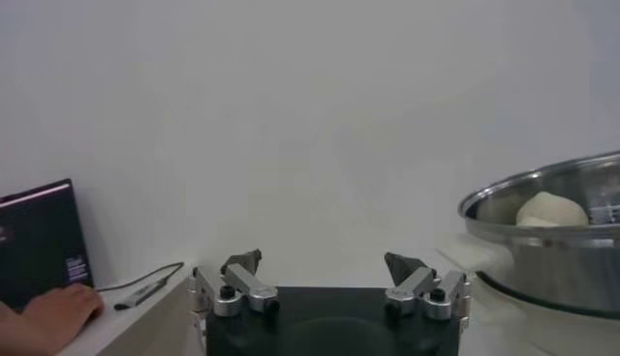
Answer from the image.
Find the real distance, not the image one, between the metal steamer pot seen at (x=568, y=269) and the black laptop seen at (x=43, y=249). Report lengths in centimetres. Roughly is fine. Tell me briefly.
Close to 94 centimeters.
